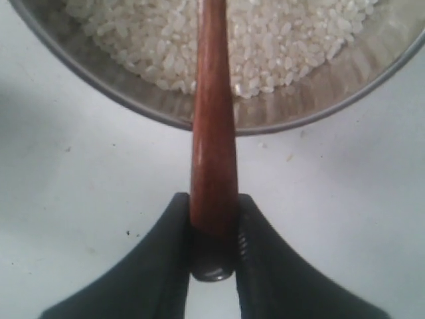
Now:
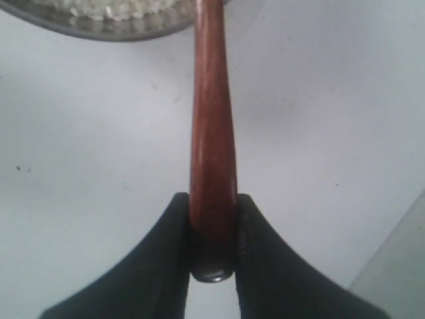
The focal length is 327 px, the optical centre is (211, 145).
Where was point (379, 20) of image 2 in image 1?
out of view
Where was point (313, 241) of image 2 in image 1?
out of view
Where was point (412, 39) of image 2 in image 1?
out of view
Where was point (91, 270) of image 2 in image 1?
out of view
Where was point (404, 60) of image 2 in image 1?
out of view
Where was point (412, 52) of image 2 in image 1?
out of view
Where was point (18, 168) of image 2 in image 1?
[127, 233]
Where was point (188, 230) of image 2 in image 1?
on the gripper
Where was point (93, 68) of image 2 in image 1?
hidden
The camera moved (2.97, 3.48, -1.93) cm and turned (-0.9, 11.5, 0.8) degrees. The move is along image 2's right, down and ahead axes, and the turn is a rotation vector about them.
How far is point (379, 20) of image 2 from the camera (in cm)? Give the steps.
Match in image 1: out of view, so can't triangulate
Depth ≈ 25.2 cm
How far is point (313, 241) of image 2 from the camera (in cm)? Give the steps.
Match in image 1: out of view, so can't triangulate
Depth ≈ 32.7 cm
